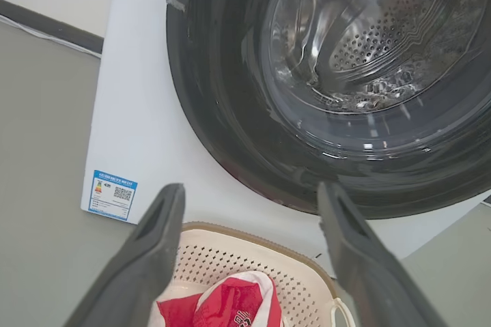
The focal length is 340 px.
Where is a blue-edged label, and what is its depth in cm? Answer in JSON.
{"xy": [113, 190], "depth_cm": 55.8}
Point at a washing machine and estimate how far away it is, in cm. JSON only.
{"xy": [375, 50], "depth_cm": 41.2}
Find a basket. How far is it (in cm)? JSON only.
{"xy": [220, 251], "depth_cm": 56.4}
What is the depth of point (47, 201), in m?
0.604
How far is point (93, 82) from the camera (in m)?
0.876
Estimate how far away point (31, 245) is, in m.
0.541
